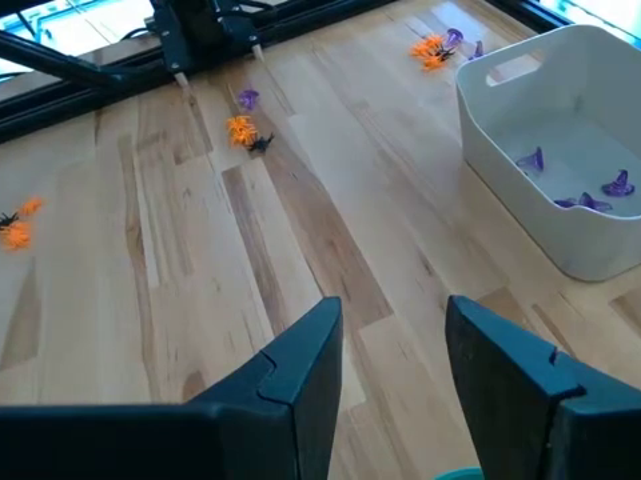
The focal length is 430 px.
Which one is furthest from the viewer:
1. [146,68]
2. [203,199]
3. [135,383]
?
[146,68]

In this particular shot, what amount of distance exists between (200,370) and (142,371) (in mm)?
47

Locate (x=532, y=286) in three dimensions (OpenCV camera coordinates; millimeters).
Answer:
(155, 34, 304)

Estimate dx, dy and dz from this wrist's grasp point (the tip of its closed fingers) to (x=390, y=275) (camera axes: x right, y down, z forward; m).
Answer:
(0.035, 0.009, 0.229)

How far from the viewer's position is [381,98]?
481mm

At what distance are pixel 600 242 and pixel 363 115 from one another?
11.12 inches

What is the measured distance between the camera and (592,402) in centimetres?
5.5

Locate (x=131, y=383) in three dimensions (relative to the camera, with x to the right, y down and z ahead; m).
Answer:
(-0.138, 0.106, 0.332)

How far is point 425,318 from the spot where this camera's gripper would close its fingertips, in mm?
212

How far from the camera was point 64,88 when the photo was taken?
0.611 meters

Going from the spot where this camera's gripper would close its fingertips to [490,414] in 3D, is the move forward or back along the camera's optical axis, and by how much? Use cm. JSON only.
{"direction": "back", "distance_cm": 3.1}

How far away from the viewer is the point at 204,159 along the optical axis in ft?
1.571

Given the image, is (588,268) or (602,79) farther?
(602,79)

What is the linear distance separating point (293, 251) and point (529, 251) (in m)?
0.191

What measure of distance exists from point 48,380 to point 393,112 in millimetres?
392

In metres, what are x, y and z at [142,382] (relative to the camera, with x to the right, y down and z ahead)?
(-0.130, 0.105, 0.330)

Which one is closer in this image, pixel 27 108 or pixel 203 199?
pixel 203 199

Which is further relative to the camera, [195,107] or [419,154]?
[195,107]

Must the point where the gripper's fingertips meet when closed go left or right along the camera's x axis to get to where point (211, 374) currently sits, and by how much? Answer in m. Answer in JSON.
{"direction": "left", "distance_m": 0.098}

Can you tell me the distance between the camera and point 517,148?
0.382 metres

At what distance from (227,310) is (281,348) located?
286 millimetres

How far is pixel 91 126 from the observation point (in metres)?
0.570

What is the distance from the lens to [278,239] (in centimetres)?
38.6

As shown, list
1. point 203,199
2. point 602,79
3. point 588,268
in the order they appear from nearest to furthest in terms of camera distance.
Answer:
point 588,268 → point 602,79 → point 203,199

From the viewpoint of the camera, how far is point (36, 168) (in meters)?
0.535

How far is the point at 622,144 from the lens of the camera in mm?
355

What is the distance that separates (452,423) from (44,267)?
1.270 ft
